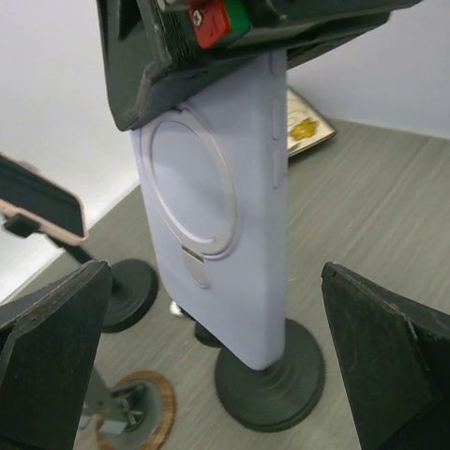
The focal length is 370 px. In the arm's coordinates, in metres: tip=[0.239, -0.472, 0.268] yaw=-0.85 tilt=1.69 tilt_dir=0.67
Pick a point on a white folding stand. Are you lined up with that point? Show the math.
White folding stand: at (210, 157)
Where the gripper would land if lowered vertically: (216, 272)
Gap right in the image ~ 0.019 m
Gap up in the image ~ -0.002 m
Image right, in the arm's axes = (cos(yaw), sin(yaw)) = (cos(-0.85), sin(-0.85)) = (0.660, -0.751)
Image up, in the arm's axes = (-sin(yaw), cos(yaw)) = (0.751, 0.660)
Move = gap right * image right + gap up * image up = 0.019 * (0.660, -0.751) + (-0.002) * (0.751, 0.660) = (0.011, -0.016) m
New position = tip + move = (0.239, -0.472) + (0.011, -0.016) = (0.250, -0.488) m
Length of the move = sqrt(0.011**2 + (-0.016)**2) = 0.019 m
Lined up (within 0.02 m)? 0.019 < 0.02, so yes
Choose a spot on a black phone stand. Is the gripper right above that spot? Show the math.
Black phone stand: at (135, 281)
Where the gripper would land if lowered vertically: (216, 272)
Gap right in the image ~ -0.204 m
Gap up in the image ~ 0.218 m (measured parallel to the ground, though from here the point appears below the landing spot)
Image right, in the arm's axes = (cos(yaw), sin(yaw)) = (cos(-0.85), sin(-0.85)) = (0.660, -0.751)
Image up, in the arm's axes = (-sin(yaw), cos(yaw)) = (0.751, 0.660)
Move = gap right * image right + gap up * image up = -0.204 * (0.660, -0.751) + 0.218 * (0.751, 0.660) = (0.029, 0.297) m
New position = tip + move = (0.239, -0.472) + (0.029, 0.297) = (0.268, -0.175) m
Length of the move = sqrt(0.029**2 + 0.297**2) = 0.298 m
Lined up (within 0.02 m)? 0.298 >= 0.02, so no
